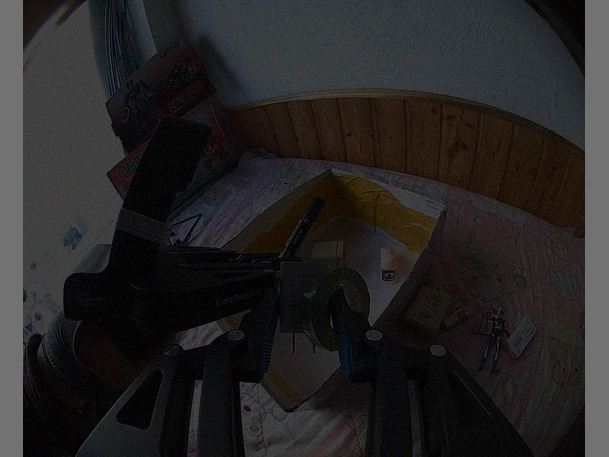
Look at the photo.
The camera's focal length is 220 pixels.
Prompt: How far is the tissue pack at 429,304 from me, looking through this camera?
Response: 10.2 inches.

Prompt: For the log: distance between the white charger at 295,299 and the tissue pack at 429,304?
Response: 9.5 inches.

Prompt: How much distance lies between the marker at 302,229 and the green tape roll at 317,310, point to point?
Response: 3.1 inches.

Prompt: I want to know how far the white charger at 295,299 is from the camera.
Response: 4.5 inches.

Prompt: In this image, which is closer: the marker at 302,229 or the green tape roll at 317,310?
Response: The green tape roll.

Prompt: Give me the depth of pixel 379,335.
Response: 3.0 inches.

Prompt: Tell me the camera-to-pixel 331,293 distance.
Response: 4.3 inches.

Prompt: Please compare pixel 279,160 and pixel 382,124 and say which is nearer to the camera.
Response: Pixel 382,124.

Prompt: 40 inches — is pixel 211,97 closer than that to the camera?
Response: Yes.

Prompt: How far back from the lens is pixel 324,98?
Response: 20.2 inches.

